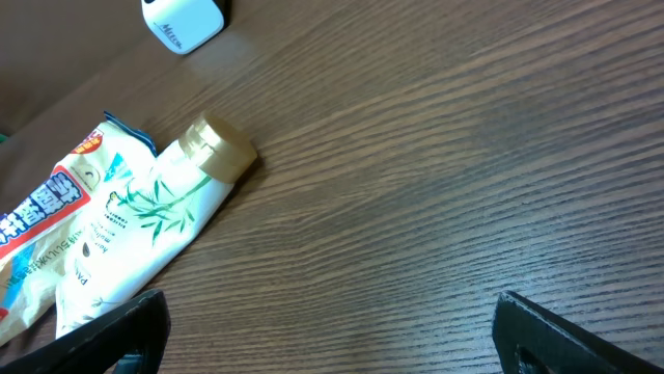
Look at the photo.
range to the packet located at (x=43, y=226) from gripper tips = 31.4cm
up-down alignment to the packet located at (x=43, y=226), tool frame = down by 8.1cm
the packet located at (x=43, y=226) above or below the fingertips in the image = above
